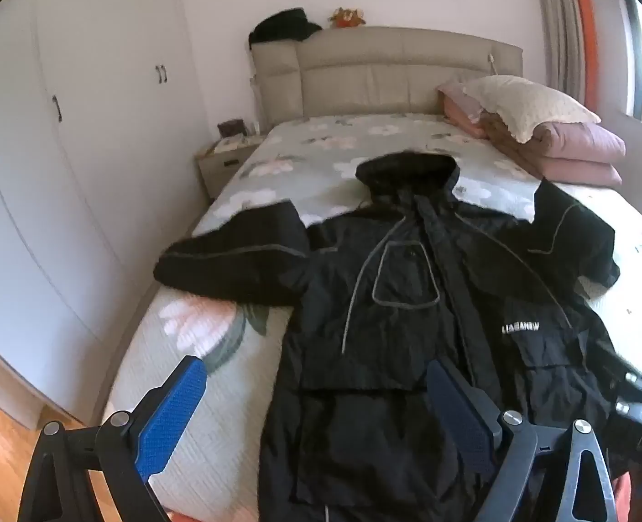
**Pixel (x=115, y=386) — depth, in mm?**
~369 millimetres.

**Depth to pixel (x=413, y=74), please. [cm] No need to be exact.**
~151 centimetres.

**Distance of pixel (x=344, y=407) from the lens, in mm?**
~303 millimetres.

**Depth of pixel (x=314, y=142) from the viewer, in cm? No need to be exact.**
~125 centimetres.

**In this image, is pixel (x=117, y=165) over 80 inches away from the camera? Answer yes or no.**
No.

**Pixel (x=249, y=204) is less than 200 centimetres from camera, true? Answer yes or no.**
Yes.

